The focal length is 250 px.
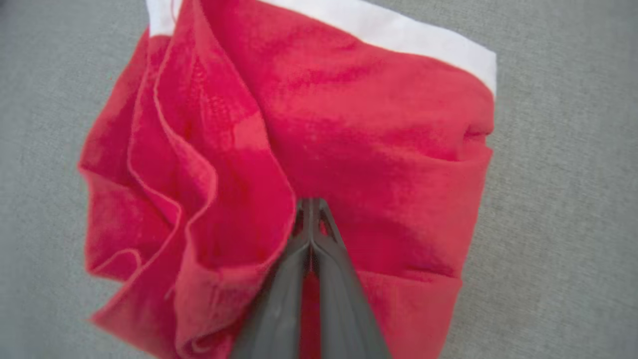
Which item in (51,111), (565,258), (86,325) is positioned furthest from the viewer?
(51,111)

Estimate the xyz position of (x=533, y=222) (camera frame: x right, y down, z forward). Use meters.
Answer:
(0.109, 0.022, 0.120)

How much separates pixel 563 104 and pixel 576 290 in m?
0.100

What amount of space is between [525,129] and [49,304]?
0.313 metres

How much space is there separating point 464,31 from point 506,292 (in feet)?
0.500

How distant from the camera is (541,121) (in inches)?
5.18

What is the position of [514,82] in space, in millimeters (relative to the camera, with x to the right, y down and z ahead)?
(115, -56, 139)

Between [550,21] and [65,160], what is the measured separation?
33.5cm

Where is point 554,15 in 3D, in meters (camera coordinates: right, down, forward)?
(0.157, -0.109, 0.152)

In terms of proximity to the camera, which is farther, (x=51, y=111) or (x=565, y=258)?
(x=51, y=111)

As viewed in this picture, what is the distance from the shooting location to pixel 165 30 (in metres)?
0.101

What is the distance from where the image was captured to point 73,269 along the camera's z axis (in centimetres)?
14.8

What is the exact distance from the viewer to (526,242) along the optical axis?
0.119 metres

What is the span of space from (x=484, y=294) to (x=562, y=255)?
0.045 metres

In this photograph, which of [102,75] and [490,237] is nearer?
[490,237]

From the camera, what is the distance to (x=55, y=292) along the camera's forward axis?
0.489ft

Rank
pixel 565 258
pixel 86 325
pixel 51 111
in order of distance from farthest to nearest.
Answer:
pixel 51 111, pixel 86 325, pixel 565 258

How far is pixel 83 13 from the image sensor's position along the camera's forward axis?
18.6 centimetres

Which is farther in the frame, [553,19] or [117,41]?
[117,41]

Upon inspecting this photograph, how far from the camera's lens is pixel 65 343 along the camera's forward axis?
0.481 ft

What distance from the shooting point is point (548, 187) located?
0.123 m

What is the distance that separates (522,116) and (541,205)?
0.164ft

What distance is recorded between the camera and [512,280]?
0.381ft
